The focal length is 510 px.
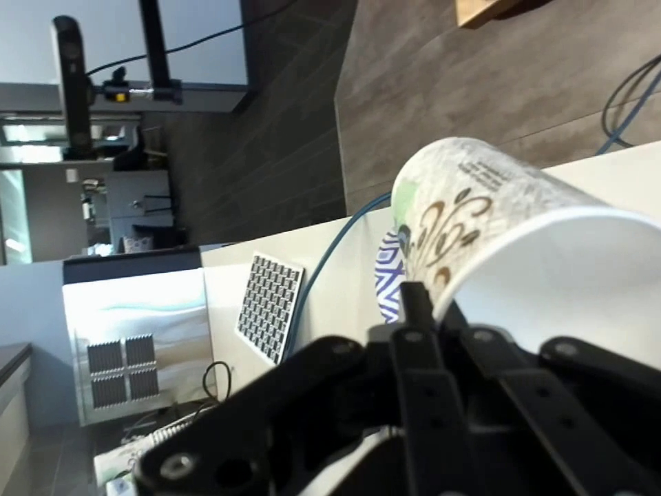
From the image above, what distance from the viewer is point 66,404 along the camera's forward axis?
2.148 meters

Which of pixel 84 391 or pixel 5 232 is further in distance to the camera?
pixel 5 232

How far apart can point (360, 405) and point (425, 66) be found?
6.112 ft

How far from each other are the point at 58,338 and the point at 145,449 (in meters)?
1.240

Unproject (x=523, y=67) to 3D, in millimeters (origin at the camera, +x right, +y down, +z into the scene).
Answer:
(547, -510, 1431)

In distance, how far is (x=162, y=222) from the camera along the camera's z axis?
5761 mm

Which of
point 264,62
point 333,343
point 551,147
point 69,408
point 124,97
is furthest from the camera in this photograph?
point 264,62

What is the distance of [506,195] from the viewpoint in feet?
0.506

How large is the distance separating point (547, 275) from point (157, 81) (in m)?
0.600

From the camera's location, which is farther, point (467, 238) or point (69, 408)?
point (69, 408)

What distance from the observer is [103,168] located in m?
5.457

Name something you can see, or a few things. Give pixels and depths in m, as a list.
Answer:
- white patterned cup [506, 220]: 0.142 m

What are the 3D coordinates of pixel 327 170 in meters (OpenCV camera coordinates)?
(-0.016, -0.404, 2.637)

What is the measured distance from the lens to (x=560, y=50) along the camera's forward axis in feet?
4.333

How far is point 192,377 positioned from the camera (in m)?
2.107

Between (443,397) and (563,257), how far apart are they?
0.401 feet

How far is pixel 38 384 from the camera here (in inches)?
82.93

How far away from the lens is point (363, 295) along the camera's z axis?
779 millimetres
